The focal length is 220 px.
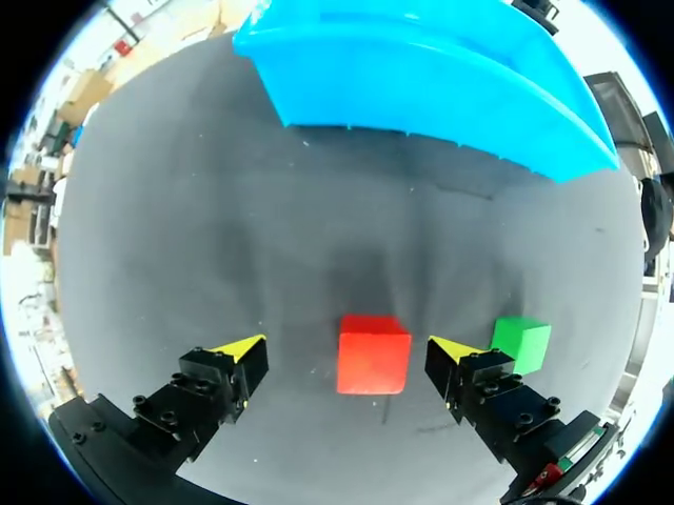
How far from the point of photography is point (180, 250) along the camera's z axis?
10.8 centimetres

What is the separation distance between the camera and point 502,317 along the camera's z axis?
0.117 meters

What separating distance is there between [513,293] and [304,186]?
5.77 inches

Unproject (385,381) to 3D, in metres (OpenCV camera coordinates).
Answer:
(0.017, 0.053, 0.084)

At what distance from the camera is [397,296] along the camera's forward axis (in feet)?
0.372

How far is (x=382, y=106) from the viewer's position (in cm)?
9.1

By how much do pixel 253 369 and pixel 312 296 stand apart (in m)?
0.048

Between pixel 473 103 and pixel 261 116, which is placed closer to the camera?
pixel 473 103

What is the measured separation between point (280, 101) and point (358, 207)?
0.230 feet

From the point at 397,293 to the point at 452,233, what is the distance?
4.6 centimetres

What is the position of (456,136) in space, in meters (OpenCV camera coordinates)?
(0.065, -0.072, 0.106)

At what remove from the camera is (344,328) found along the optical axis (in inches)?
3.57

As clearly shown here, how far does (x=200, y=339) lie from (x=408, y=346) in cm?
11.8

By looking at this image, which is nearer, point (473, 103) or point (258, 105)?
point (473, 103)

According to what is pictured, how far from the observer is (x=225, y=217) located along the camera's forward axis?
0.110m

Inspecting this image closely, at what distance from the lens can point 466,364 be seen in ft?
0.221

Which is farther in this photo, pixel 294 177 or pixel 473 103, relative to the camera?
pixel 294 177

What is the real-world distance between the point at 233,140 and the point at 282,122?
0.033 metres

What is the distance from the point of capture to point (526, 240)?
0.117 m

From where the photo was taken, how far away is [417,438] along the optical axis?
0.115 m

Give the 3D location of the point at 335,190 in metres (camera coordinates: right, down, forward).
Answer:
(-0.006, -0.035, 0.112)
